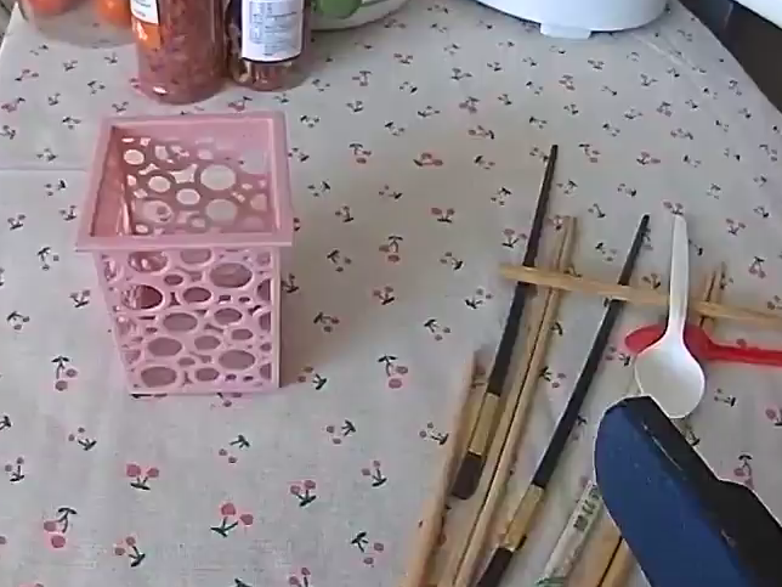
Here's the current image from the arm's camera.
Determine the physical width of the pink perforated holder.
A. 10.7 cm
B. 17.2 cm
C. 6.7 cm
C.
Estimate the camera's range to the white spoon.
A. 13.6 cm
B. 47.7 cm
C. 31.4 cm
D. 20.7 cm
C.
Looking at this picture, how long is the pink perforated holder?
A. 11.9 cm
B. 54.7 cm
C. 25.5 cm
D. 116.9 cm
A.
